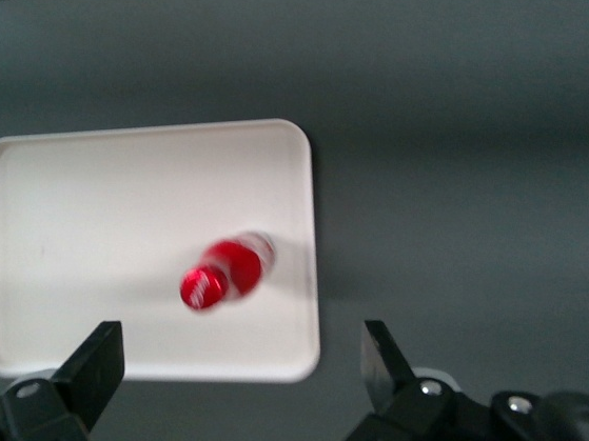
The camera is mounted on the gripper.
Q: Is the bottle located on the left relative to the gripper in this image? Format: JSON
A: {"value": true}
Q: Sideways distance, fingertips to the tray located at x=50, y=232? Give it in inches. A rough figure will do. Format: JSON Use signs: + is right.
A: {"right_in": -9}
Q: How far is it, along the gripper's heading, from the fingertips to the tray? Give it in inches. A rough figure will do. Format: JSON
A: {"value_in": 12}
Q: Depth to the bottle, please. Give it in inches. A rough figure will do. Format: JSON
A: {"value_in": 11}
